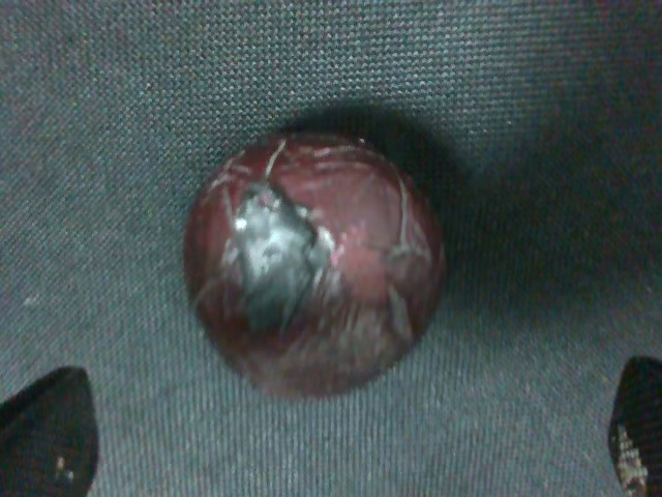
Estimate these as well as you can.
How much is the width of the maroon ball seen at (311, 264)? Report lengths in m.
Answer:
0.053
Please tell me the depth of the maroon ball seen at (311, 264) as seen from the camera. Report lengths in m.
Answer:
0.119
